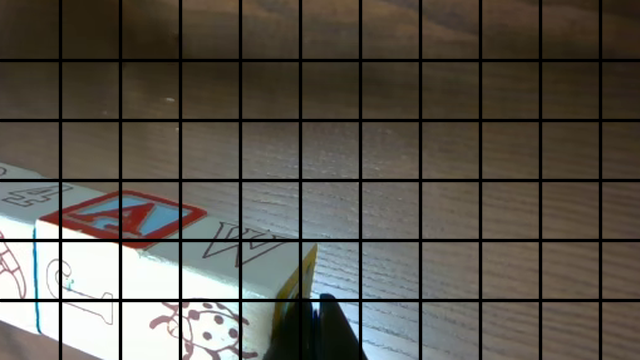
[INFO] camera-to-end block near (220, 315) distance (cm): 8.3
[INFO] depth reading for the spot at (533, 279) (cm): 19.7
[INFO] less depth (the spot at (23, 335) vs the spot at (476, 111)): spot at (476, 111)
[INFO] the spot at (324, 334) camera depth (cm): 7.2
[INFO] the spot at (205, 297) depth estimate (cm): 8.3
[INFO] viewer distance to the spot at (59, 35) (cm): 24.2
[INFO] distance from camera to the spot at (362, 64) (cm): 20.8
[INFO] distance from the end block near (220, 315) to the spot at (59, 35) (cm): 24.2
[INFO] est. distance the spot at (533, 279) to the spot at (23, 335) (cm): 31.0
